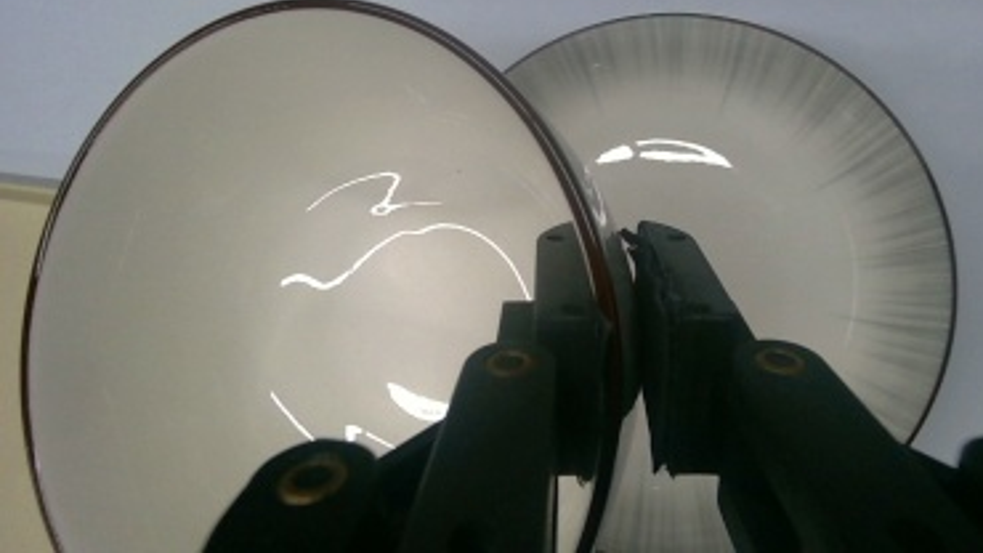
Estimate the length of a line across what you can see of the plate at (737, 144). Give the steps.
True size ≈ 15.8 cm
Opposite edges: (589, 26), (951, 326)
Size in the image = √((951 - 589)² + (326 - 26)²) = 470 px
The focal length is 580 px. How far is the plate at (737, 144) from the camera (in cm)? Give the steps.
Distance from the camera = focal length × true size / size in the image = 580 × 15.8 / 470 = 19.5 cm
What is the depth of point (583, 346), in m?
0.074
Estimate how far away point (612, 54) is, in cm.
21.3
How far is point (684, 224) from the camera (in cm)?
21.7
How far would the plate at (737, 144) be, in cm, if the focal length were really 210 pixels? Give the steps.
Distance from the camera = focal length × true size / size in the image = 210 × 15.8 / 470 = 7.1 cm
